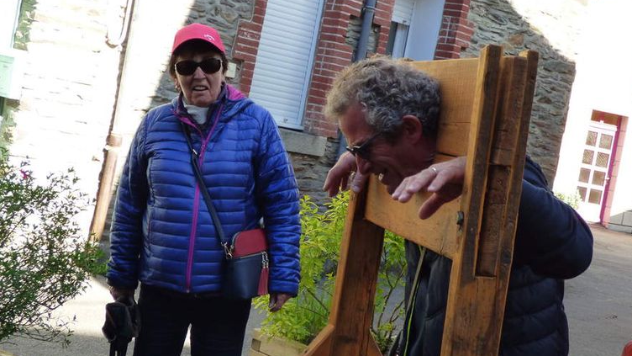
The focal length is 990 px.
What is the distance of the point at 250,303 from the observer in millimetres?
4091

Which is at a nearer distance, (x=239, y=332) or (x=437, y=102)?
(x=437, y=102)

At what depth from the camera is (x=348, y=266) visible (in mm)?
3266

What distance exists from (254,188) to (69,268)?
0.81 meters

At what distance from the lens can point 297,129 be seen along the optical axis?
38.0ft

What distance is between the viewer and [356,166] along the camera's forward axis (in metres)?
3.03

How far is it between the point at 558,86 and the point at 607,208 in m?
10.7

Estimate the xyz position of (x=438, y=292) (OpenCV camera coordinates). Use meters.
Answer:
(0.32, 0.30, 2.55)

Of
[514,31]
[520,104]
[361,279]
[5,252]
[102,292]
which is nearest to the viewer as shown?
[520,104]

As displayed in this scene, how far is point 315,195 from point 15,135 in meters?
3.67

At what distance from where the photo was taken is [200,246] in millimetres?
3896

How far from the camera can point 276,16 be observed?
440 inches

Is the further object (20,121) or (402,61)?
(20,121)

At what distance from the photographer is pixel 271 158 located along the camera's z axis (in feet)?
13.2

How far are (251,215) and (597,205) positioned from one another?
70.6ft

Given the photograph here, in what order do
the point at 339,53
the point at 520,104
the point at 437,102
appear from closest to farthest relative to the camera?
the point at 520,104
the point at 437,102
the point at 339,53

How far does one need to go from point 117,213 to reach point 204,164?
49cm

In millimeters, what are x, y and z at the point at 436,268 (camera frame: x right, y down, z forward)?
(316, 236, 2574)

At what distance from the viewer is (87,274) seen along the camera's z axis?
4.22m

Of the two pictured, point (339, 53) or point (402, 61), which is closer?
point (402, 61)

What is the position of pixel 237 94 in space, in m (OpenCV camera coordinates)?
(-0.33, -0.35, 4.14)

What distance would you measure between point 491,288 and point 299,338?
92.7 inches

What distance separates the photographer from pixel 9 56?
917 centimetres
